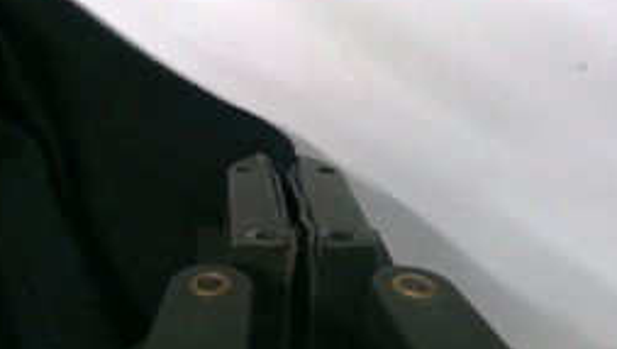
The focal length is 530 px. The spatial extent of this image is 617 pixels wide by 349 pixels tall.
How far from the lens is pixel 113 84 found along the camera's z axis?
107mm

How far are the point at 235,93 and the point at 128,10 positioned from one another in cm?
4.4

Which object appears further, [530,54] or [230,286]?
[530,54]

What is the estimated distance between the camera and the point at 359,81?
0.12 meters

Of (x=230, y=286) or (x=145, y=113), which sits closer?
(x=230, y=286)

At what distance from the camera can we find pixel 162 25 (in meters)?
0.13

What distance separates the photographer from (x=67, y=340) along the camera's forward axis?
3.27 inches

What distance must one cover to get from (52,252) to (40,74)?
41 millimetres

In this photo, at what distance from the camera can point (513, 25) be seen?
0.420 feet

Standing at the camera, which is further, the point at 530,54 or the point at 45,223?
the point at 530,54

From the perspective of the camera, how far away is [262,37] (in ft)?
0.42

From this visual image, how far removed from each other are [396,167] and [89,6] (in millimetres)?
88

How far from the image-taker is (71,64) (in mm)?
109

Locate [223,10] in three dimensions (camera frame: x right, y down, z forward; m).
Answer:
(-0.022, -0.042, 0.132)

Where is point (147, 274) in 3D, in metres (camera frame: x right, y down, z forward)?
(-0.028, 0.017, 0.090)

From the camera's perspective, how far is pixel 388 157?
11.8cm

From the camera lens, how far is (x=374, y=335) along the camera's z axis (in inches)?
2.72

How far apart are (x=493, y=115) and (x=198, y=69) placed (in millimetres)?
66

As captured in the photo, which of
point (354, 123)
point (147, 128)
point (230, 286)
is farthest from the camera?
point (354, 123)

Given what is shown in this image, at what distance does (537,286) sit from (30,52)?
0.12 metres

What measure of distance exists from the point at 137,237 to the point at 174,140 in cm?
2.0

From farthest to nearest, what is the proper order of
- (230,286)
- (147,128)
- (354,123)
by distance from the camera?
(354,123), (147,128), (230,286)

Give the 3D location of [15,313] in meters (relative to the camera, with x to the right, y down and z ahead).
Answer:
(-0.050, 0.024, 0.085)
